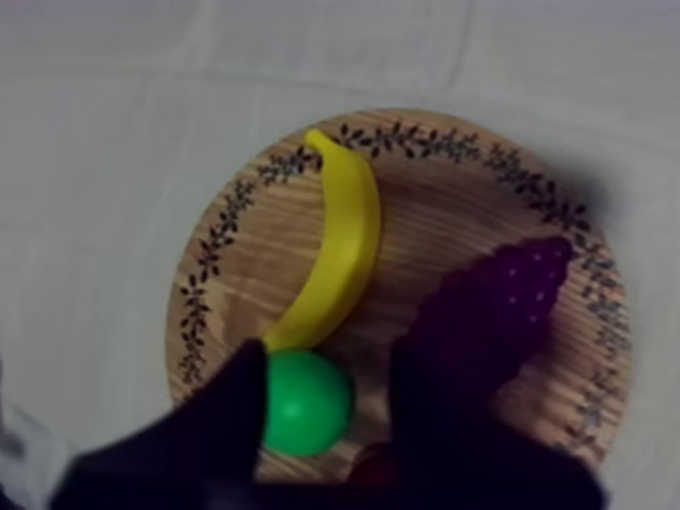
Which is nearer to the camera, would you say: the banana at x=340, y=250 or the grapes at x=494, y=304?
The grapes

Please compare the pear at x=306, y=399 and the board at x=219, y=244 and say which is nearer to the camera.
The pear

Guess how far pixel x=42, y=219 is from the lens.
0.437 meters

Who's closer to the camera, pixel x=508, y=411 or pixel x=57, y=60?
Pixel x=508, y=411

